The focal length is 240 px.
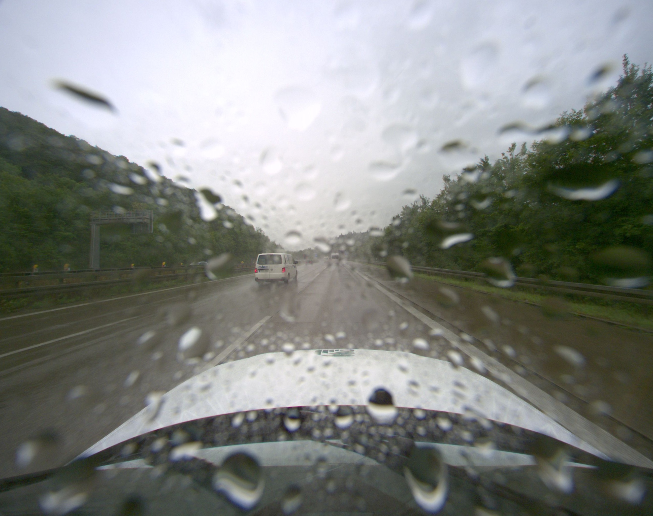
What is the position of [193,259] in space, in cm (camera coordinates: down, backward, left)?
(71, -5843, 3302)

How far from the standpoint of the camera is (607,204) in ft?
31.1

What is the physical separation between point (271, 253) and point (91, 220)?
139 feet

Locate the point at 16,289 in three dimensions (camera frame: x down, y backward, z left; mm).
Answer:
(1094, -8152, 10498)

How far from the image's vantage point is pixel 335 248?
7057cm

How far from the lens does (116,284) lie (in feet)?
38.1

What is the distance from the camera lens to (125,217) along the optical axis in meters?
34.3

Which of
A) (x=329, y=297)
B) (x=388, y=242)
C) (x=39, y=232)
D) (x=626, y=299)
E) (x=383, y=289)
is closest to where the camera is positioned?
(x=626, y=299)

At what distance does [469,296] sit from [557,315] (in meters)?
2.88

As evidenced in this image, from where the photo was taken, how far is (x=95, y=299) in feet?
34.5

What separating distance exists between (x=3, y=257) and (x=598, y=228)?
47551 mm

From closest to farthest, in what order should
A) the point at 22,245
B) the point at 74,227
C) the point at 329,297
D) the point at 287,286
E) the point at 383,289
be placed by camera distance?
the point at 329,297
the point at 383,289
the point at 287,286
the point at 22,245
the point at 74,227

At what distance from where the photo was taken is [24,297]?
8.28 m

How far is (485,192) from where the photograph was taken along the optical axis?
55.1ft

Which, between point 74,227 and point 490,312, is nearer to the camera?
point 490,312

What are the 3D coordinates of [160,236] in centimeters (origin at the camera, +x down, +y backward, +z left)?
(-417, -5056, 3535)

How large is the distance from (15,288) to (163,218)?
58.2 m

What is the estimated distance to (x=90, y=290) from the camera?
1064cm

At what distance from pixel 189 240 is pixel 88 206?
79.4ft

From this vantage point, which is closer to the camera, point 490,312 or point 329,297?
point 490,312

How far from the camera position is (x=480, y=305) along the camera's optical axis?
7325 mm

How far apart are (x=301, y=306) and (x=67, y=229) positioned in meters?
45.1

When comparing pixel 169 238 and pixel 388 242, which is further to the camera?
pixel 169 238
